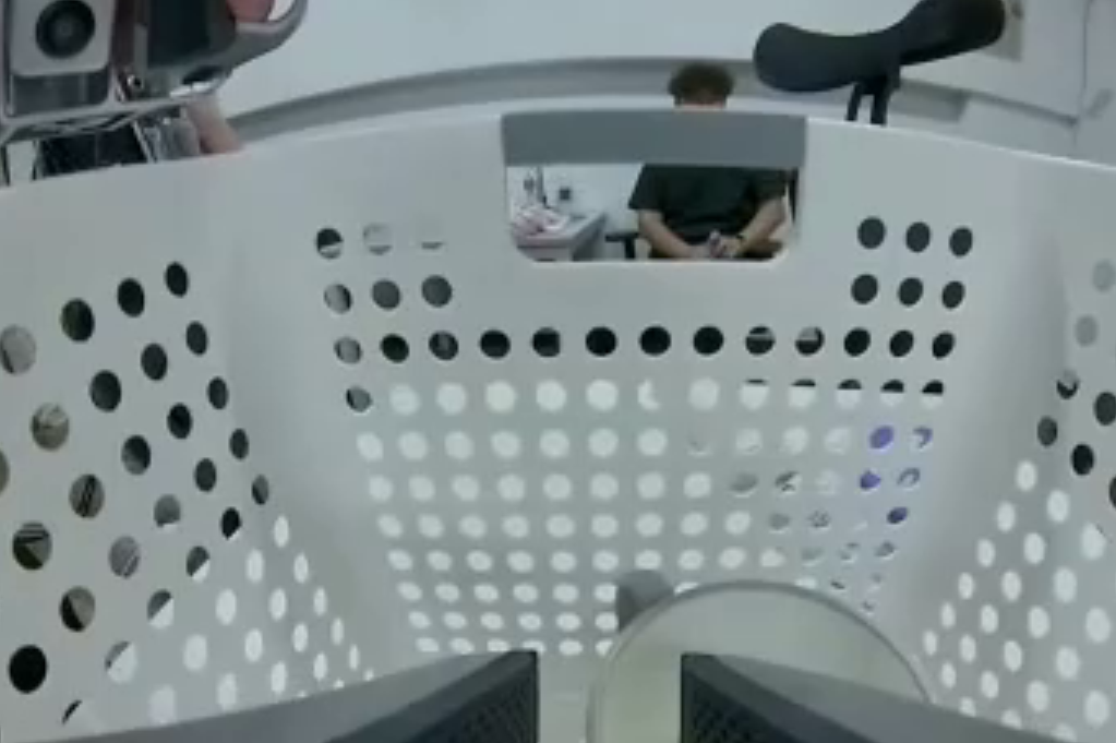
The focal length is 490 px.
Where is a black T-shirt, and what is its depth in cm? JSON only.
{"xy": [695, 201], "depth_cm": 169.6}
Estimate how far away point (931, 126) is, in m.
2.020
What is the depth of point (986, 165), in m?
0.112
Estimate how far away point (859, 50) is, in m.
0.490
